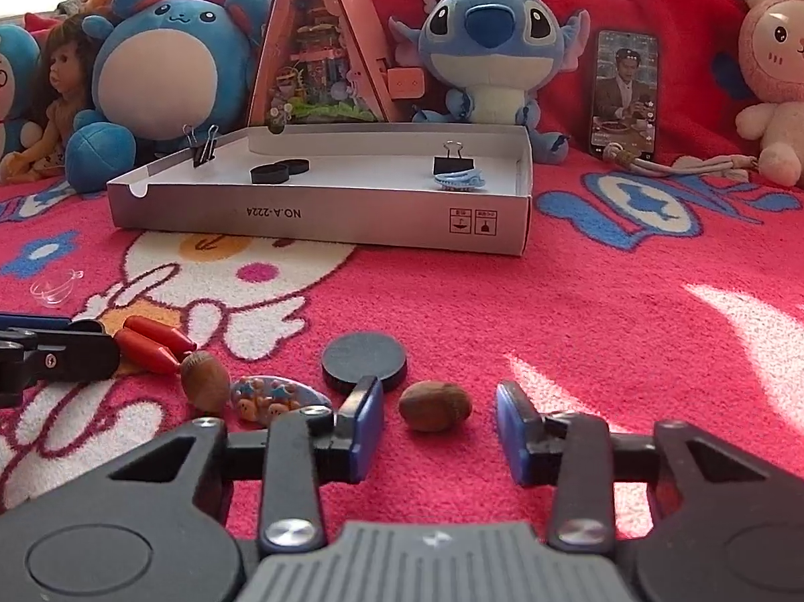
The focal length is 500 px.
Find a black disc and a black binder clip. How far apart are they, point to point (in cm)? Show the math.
Black disc: at (357, 355), depth: about 19.4 cm
Black binder clip: at (446, 164), depth: about 41.9 cm
Difference across the image: about 12.9 cm
Depth difference = 41.9 - 19.4 = 22.5 cm
Total distance = sqrt(difference across the image^2 + depth difference^2) = sqrt(12.9^2 + 22.5^2) = 25.9 cm
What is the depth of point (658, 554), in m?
0.049
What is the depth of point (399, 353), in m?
0.195
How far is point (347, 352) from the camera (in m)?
0.195
